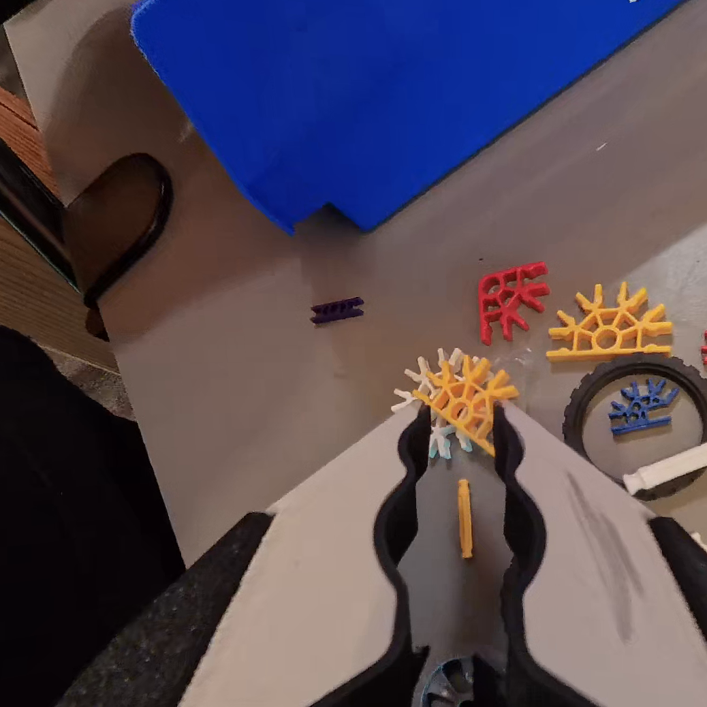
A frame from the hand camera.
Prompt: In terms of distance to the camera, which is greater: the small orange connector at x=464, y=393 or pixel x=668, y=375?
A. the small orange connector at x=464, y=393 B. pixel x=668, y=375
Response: A

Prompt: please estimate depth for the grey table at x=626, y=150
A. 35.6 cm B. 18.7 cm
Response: B

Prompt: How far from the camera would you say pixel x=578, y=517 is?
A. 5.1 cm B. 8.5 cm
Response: B

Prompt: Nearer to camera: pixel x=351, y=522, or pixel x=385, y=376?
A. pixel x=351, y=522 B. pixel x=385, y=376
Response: A

